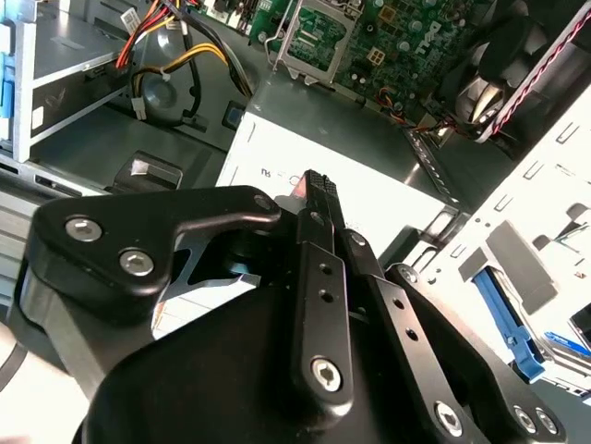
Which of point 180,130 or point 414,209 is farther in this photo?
point 180,130

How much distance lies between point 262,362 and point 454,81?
0.815 ft

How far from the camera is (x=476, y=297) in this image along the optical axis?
46.7 cm

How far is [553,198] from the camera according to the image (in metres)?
0.38

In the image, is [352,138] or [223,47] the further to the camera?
[223,47]

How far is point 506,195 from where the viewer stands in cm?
19.5

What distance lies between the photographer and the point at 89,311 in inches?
2.73

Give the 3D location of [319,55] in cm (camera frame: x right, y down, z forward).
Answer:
(2.1, -13.3, 29.4)

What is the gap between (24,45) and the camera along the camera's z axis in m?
0.17

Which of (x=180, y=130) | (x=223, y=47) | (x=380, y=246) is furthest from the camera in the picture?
(x=180, y=130)

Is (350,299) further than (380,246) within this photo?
No

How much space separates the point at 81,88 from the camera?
24.7cm

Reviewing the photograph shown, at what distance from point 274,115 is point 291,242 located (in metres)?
0.12

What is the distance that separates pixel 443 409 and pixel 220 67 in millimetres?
320

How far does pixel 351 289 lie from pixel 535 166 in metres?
0.14

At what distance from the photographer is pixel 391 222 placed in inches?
8.88

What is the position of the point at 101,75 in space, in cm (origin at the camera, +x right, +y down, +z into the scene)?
(-14.3, -10.7, 26.7)

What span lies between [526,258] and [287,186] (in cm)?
24.0

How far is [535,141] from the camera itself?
0.19 metres

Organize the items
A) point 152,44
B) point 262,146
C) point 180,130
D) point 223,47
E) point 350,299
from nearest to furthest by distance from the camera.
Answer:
point 350,299
point 262,146
point 223,47
point 152,44
point 180,130

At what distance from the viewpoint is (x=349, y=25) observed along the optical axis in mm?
284

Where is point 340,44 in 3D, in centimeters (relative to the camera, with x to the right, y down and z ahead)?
(3.6, -13.8, 28.6)

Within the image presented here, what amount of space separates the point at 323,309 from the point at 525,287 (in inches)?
11.63
